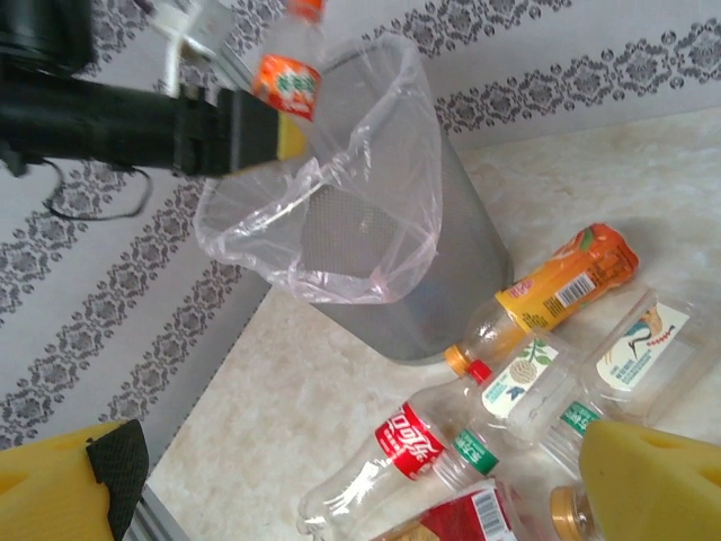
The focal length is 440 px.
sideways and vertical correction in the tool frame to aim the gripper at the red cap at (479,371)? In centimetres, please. Right: 11.5 cm, down: 19.7 cm.
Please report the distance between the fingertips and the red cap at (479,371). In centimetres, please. 35.7 cm.
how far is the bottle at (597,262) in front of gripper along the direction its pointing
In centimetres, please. 30.1 cm.
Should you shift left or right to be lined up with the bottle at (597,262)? Right.
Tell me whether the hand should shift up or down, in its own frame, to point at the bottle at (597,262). Down.
